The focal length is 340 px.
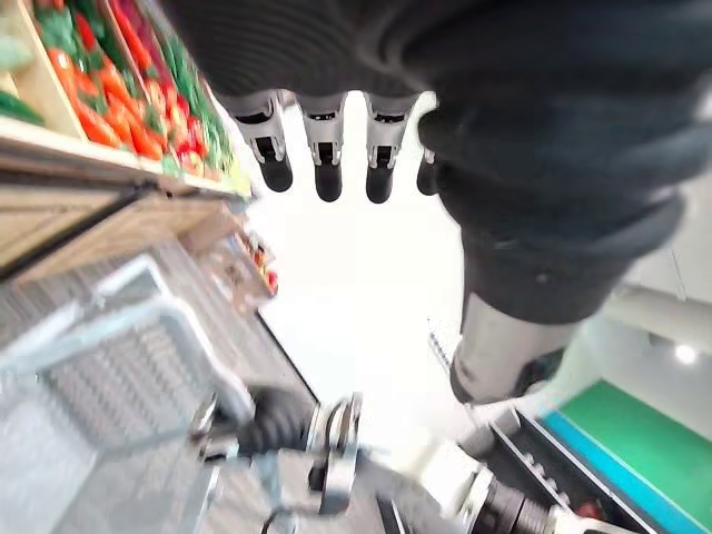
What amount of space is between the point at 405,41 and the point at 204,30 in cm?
3.8

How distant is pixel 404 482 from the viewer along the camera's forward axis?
1.044 feet

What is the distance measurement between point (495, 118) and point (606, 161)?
2.4 cm

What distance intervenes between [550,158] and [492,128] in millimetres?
13

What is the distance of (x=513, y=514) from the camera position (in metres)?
0.30

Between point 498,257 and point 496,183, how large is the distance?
1.28 inches

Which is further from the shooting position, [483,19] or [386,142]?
[386,142]

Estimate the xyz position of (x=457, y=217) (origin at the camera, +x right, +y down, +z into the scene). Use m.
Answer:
(0.030, -0.019, 0.107)

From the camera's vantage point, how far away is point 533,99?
0.06 meters

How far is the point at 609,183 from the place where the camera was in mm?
71

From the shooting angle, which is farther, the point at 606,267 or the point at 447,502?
the point at 447,502

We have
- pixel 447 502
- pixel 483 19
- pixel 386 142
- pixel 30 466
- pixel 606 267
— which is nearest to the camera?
pixel 483 19

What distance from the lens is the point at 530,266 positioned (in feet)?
0.35

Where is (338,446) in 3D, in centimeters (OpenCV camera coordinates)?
(-2.6, 17.1, 34.0)

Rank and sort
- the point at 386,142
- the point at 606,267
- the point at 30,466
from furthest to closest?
the point at 30,466, the point at 386,142, the point at 606,267

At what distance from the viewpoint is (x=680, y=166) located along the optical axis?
0.07 m

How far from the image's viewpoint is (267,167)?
0.17m

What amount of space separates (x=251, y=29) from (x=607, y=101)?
0.07m

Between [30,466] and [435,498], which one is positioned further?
[30,466]

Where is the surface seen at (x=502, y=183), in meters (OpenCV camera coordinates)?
(0.034, -0.023, 0.083)

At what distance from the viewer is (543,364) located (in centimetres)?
15.8

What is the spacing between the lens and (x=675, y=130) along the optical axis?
6.6 cm
